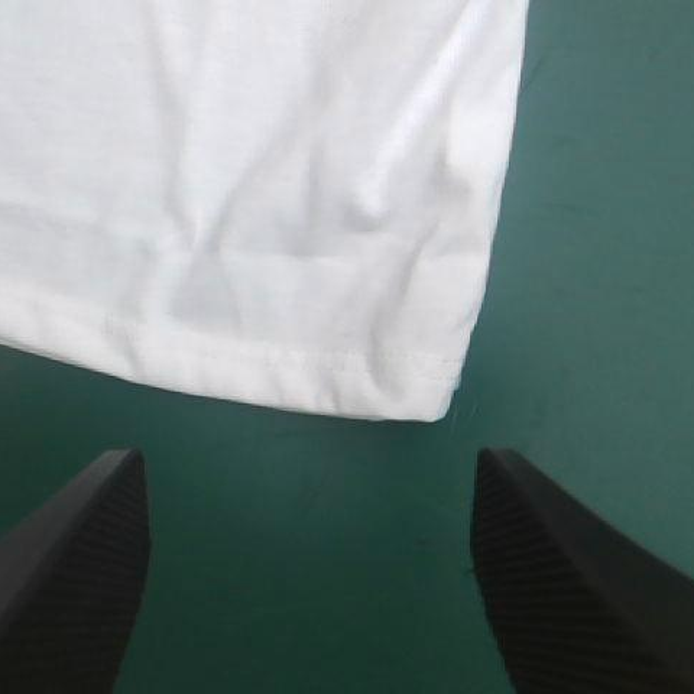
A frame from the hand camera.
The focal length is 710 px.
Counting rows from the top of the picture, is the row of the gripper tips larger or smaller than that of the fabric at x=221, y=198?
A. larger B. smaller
A

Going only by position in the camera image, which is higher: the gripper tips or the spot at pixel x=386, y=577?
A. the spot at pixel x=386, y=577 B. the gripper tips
B

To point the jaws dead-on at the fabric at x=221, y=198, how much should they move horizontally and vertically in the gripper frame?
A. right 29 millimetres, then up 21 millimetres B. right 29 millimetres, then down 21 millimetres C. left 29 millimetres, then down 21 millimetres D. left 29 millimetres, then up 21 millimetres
D

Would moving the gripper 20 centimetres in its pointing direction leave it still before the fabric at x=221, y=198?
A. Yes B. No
B

